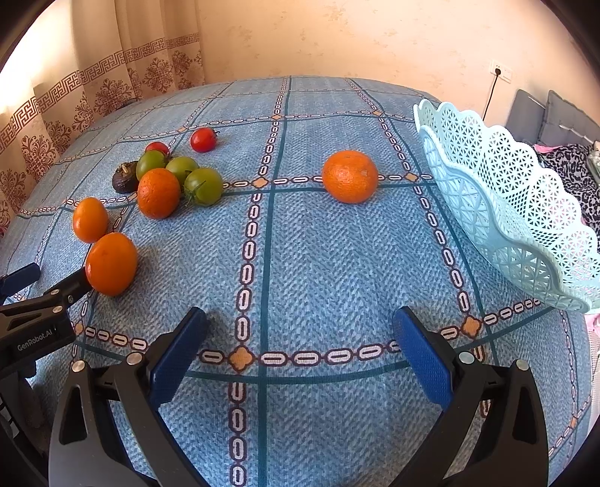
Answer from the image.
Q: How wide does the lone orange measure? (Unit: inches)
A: 1.5 inches
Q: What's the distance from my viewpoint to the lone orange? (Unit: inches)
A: The depth is 5.4 inches.
